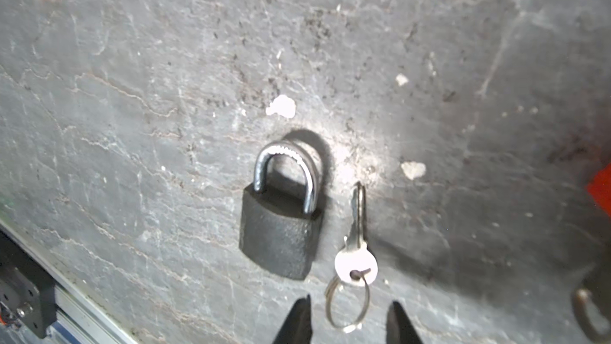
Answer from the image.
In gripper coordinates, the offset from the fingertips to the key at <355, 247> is 0.2 in right, 0.2 in up and 0.9 in forward.
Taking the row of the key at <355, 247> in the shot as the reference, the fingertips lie below it.
